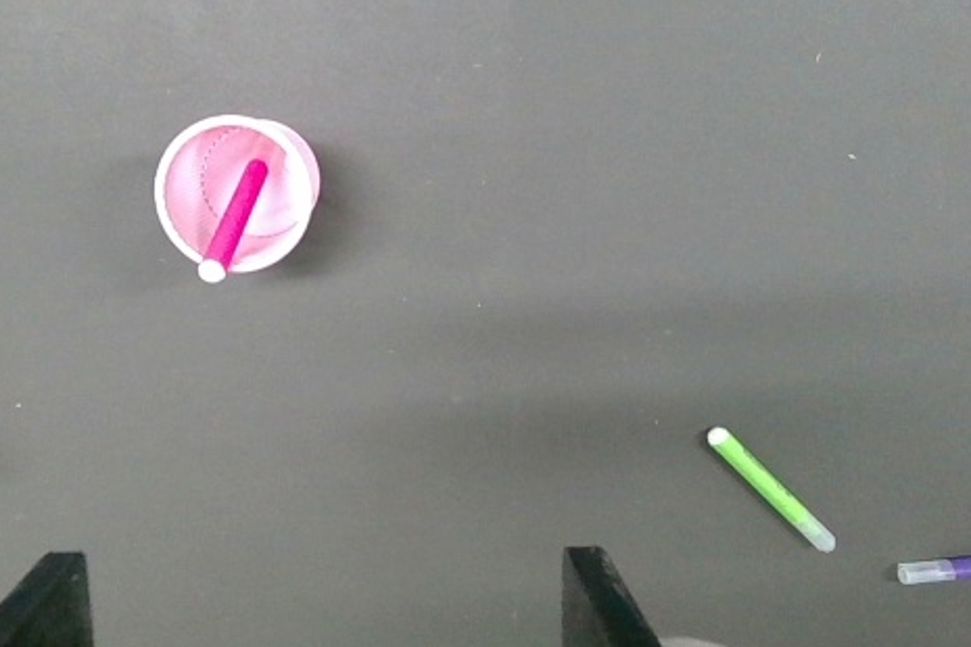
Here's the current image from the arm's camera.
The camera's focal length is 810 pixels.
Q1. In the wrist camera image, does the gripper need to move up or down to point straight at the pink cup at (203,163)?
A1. Move the hand up.

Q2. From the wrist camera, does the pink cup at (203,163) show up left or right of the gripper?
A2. The pink cup at (203,163)? left.

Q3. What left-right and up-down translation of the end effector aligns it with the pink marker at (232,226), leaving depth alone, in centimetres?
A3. Correction is 7.7 cm to the left and 7.6 cm up.

